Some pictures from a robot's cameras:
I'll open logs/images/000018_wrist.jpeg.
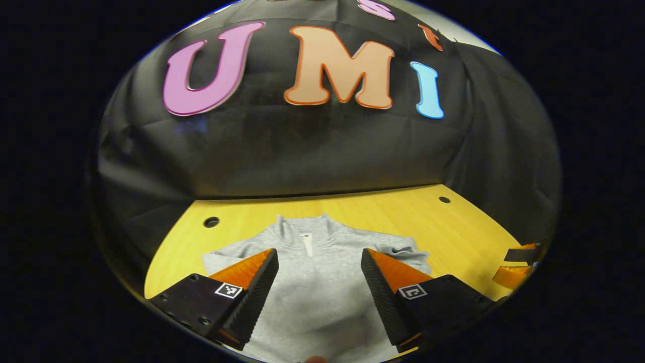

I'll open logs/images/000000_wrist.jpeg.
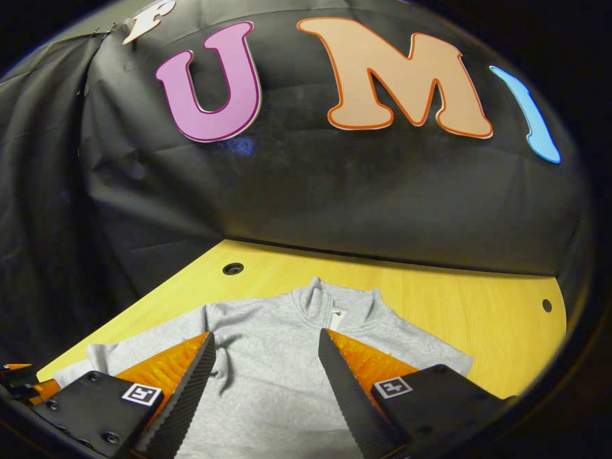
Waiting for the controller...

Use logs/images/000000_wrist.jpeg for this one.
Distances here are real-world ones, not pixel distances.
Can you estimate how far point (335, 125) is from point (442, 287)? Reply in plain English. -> The estimated distance from point (335, 125) to point (442, 287) is 44.2 centimetres.
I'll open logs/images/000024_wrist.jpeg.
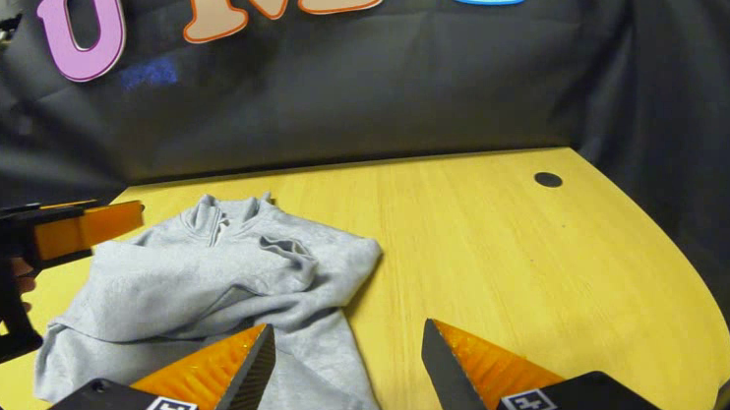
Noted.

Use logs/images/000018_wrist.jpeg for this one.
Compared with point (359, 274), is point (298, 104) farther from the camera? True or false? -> True.
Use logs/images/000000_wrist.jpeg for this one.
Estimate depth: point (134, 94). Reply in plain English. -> The estimated depth of point (134, 94) from the camera is 32.2 centimetres.
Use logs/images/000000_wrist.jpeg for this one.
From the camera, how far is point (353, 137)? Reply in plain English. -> Seen from the camera, point (353, 137) lies at a depth of 39.1 centimetres.
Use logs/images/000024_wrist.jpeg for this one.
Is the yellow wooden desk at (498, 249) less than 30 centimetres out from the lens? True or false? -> False.
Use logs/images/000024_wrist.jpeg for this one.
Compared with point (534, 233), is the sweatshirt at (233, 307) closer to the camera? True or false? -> True.
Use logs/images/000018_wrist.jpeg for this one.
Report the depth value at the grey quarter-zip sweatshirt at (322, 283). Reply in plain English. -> The grey quarter-zip sweatshirt at (322, 283) lies at roughly 21.7 centimetres from the camera.
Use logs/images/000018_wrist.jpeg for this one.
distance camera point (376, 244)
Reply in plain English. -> Point (376, 244) sits 29.8 centimetres from the camera.
